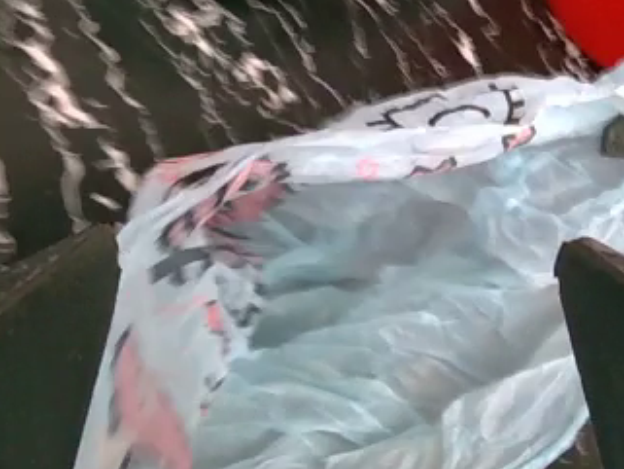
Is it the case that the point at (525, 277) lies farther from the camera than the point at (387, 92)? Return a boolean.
false
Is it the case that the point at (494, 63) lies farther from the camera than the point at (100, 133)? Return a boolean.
true
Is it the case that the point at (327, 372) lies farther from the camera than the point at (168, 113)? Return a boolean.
false
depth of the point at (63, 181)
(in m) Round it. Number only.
0.43
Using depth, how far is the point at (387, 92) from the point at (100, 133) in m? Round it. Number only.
0.21
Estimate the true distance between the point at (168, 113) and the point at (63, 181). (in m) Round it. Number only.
0.08
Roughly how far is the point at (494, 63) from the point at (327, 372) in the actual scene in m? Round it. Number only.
0.34
